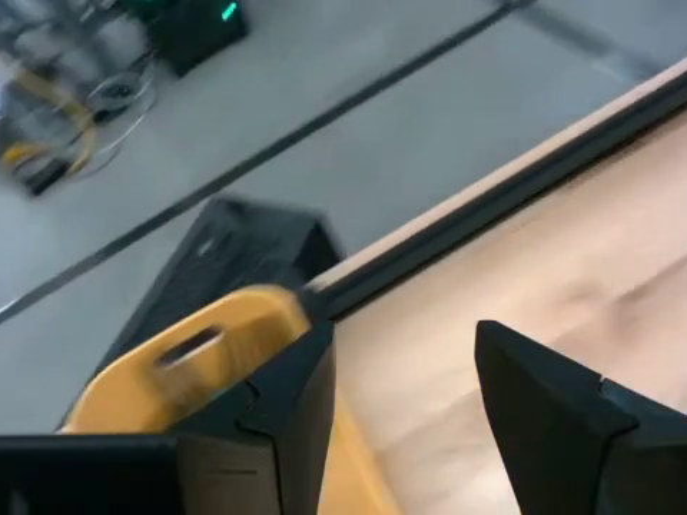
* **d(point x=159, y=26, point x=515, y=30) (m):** 1.57
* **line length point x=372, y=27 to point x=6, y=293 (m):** 1.88
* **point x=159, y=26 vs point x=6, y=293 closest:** point x=6, y=293
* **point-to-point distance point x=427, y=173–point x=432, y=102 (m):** 0.35
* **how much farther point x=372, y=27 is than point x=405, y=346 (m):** 1.77
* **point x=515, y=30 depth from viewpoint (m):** 1.77
